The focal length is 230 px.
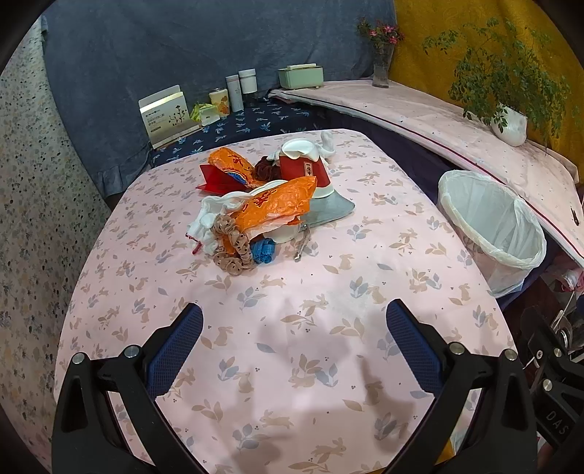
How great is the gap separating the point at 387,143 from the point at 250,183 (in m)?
0.627

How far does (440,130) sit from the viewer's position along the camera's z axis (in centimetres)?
46.9

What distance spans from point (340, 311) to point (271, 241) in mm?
118

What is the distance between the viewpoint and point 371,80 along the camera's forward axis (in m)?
1.070

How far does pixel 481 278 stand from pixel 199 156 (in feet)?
2.163

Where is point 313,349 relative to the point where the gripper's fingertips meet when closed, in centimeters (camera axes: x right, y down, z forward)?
(2.0, 7.6, 6.9)

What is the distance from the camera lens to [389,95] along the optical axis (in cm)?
79.1

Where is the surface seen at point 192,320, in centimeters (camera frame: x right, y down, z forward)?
(-4.7, 3.9, 9.2)

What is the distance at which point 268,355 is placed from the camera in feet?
0.655

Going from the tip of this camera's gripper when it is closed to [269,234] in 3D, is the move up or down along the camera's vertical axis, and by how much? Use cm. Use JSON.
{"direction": "up", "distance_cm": 3.8}

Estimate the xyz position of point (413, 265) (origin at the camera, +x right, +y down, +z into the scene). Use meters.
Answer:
(0.152, 0.037, 0.253)

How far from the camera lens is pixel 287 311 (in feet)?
0.760

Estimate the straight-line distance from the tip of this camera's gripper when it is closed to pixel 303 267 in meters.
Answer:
0.141

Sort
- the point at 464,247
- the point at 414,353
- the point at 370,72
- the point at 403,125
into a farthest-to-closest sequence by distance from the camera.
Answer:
the point at 370,72
the point at 403,125
the point at 464,247
the point at 414,353

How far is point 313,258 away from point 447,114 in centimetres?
84.0

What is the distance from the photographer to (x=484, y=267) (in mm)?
248

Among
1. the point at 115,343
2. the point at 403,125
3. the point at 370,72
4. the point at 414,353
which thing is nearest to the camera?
the point at 414,353

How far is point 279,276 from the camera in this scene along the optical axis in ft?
0.873

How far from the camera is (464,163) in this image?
1.295ft

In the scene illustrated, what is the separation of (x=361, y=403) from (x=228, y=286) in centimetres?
19.9

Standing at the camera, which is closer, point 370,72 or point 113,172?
point 113,172

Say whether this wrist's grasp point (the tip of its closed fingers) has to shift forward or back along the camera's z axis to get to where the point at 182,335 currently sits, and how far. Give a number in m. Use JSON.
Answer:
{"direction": "back", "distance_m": 0.048}

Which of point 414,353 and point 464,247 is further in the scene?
point 464,247

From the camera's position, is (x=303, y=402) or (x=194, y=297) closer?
(x=303, y=402)

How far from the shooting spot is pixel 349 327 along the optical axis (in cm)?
21.1

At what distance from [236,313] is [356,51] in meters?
1.434

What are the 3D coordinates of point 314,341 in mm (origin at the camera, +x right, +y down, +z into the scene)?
(21, 104, 206)
